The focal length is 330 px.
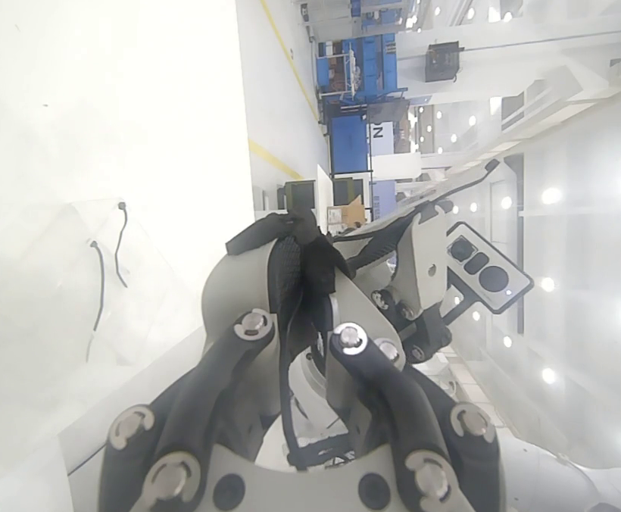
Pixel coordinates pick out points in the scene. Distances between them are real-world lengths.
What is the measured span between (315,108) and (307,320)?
19.750 feet

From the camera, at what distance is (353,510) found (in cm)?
6.0

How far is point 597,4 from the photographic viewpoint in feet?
13.953

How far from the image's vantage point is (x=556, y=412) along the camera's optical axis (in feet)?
16.570

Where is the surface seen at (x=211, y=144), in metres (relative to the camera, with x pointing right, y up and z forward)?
(-0.147, 0.167, 0.501)

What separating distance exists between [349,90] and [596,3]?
11.047 feet

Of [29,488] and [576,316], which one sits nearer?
[29,488]

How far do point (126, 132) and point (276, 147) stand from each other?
3.169m

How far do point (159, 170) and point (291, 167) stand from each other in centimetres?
369.7

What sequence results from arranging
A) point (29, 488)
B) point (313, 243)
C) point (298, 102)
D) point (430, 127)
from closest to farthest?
point (313, 243), point (29, 488), point (298, 102), point (430, 127)

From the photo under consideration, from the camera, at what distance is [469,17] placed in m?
5.520

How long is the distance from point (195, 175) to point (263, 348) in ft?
1.345

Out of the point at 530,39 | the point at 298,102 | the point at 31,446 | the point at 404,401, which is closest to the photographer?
the point at 404,401

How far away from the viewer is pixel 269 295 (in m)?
0.113

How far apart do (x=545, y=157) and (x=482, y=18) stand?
245.4cm

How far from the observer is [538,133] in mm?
5622

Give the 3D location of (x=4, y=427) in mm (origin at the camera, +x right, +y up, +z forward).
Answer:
(-185, -103, 206)

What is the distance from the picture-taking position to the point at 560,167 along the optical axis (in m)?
5.163

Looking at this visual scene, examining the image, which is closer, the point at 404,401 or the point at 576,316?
the point at 404,401

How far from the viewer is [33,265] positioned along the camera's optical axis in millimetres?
229

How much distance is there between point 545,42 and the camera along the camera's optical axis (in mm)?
4761

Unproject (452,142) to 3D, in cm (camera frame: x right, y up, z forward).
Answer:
(282.6, 225.3, 666.5)

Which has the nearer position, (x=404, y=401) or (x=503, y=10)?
(x=404, y=401)
